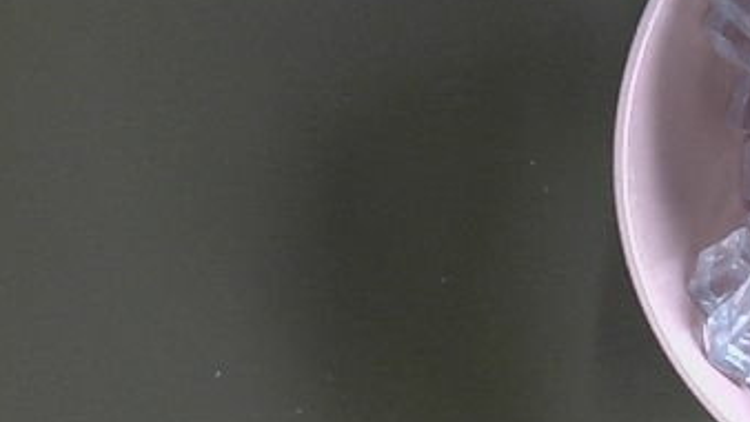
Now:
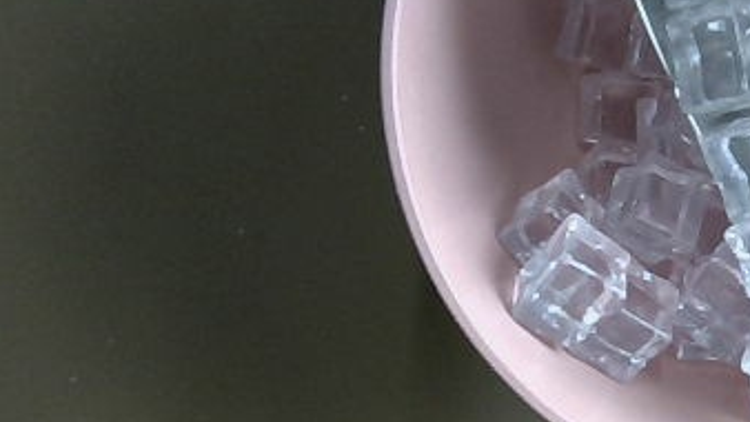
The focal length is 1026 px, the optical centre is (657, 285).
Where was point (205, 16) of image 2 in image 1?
[412, 94]
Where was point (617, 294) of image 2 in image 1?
out of view
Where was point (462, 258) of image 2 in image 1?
[671, 313]
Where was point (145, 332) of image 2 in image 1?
[361, 368]
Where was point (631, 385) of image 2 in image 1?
out of view
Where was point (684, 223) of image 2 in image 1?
out of view
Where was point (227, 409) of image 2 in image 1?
out of view
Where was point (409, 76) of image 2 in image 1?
[632, 163]
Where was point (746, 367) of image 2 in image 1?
out of view
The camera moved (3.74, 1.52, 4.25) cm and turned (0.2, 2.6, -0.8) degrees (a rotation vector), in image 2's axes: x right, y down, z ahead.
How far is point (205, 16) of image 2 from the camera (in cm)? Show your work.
In image 1: (412, 94)
Lens distortion: small
With the camera's turn undone = (412, 94) rotated by (-0.2, -2.6, 0.8) degrees = (365, 92)
Parallax in x = 365 - 205 = 160 px
Pixels from centre = 365 - 657 = -292 px
Depth = (focal length * move right - pixels from centre * move ahead) / parallax = (1026 * 3.74 - (-292) * 4.25) / 160 = (3837.24 - (-1241)) / 160 = 5078.24 / 160 = 31.7 cm
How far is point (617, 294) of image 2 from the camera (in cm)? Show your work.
In image 1: out of view, so can't triangulate
Depth: about 26.2 cm
